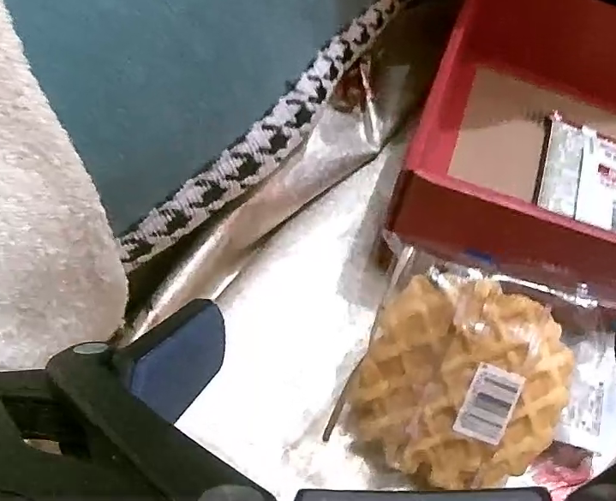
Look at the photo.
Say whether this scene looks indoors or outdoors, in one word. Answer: Indoors
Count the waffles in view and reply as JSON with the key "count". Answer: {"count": 1}
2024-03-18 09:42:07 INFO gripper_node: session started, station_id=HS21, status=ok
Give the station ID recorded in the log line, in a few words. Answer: HS21
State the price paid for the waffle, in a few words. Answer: Can't tell from the photo.
Identify the one closer to the camera: the surface at x=282, y=199 or the waffle at x=469, y=391. Answer: The waffle at x=469, y=391
